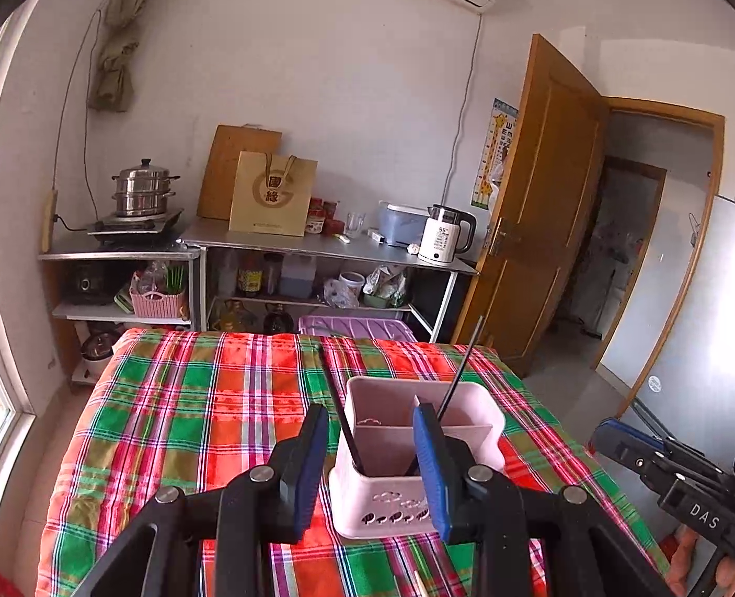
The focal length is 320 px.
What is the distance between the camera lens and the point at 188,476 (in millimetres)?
268

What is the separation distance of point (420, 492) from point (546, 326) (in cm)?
194.9

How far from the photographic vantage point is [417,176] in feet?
5.16

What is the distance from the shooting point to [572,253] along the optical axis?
1.64 meters

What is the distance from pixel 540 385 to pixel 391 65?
219.0cm

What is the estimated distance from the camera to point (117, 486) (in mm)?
217

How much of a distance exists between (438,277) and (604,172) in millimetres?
2680

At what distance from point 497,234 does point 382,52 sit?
42.05 inches

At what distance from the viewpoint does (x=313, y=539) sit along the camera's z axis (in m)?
0.24

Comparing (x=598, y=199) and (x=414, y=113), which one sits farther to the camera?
(x=598, y=199)

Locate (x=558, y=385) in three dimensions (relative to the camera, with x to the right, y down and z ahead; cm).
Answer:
(142.0, 61.7, 201.7)

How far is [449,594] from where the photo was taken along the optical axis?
200 mm

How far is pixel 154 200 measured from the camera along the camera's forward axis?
1.00 meters

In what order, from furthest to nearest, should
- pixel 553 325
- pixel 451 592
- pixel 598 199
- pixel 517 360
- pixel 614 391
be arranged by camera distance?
1. pixel 553 325
2. pixel 598 199
3. pixel 614 391
4. pixel 517 360
5. pixel 451 592

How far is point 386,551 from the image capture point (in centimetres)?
24.4

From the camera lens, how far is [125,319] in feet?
3.16

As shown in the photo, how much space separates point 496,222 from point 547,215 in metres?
0.37

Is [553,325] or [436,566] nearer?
[436,566]

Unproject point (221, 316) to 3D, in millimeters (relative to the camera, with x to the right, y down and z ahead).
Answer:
(-671, 70, 1376)

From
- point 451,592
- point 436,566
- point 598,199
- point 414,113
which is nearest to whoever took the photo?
point 451,592

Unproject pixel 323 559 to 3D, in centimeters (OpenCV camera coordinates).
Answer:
(-4.2, 23.9, 22.3)

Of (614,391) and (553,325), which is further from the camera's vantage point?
(553,325)

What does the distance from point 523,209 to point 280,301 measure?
1.20 metres
